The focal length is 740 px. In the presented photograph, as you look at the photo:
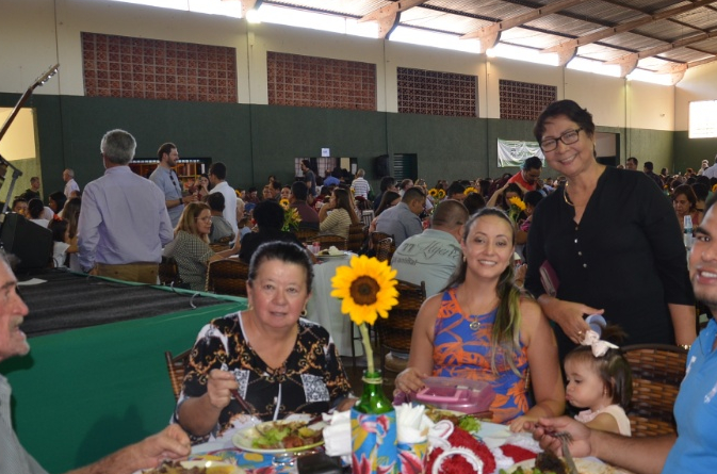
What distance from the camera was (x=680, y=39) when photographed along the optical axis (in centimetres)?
2183

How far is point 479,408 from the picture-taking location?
2012mm

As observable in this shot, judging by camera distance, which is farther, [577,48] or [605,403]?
[577,48]

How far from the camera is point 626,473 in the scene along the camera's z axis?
5.88 feet

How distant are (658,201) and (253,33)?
1305 centimetres

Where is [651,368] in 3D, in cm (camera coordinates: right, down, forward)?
(90, 40, 223)

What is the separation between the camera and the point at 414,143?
59.4ft

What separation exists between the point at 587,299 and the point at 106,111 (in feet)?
37.8

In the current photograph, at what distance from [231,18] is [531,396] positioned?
41.7 ft

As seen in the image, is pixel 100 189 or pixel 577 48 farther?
pixel 577 48

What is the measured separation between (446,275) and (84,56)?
401 inches

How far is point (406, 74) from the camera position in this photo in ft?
58.3

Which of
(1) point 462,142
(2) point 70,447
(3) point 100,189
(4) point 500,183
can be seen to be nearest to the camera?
(2) point 70,447

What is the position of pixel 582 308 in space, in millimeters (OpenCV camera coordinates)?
(730, 233, 2383)

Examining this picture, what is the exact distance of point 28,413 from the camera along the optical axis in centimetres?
262

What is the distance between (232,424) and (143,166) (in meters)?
11.9

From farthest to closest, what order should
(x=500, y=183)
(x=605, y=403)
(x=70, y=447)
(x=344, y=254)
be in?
1. (x=500, y=183)
2. (x=344, y=254)
3. (x=70, y=447)
4. (x=605, y=403)

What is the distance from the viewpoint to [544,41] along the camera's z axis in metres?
20.3

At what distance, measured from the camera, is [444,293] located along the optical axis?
8.53 feet

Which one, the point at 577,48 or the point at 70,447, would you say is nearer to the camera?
the point at 70,447

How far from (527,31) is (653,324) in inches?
698

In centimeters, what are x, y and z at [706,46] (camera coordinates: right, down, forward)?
(1095, -599, 2309)

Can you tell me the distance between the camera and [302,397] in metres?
2.24
